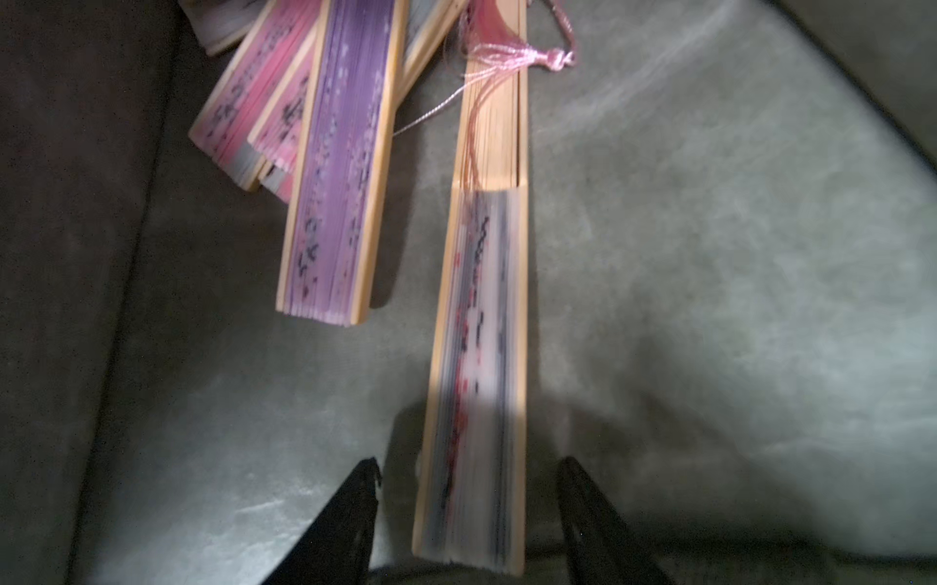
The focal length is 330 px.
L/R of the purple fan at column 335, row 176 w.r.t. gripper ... left
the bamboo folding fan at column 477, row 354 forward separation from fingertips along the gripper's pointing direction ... 1.7 cm
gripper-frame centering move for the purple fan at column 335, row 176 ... left 4.1 cm, up 7.2 cm
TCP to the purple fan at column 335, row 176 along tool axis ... 4.2 cm
